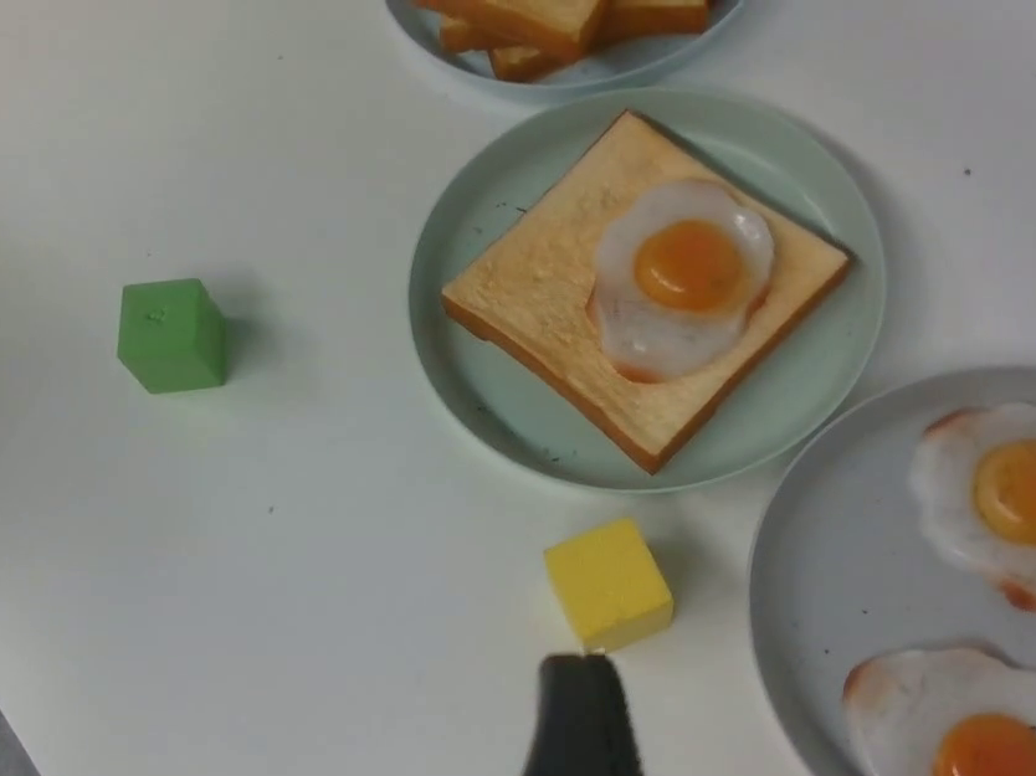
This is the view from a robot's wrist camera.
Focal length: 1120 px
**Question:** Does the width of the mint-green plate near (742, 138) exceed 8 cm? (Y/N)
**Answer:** Y

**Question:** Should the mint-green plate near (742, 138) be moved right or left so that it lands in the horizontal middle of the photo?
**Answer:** left

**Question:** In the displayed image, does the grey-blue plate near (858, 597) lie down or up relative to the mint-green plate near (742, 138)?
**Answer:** down

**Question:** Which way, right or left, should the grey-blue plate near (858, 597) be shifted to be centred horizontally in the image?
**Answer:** left

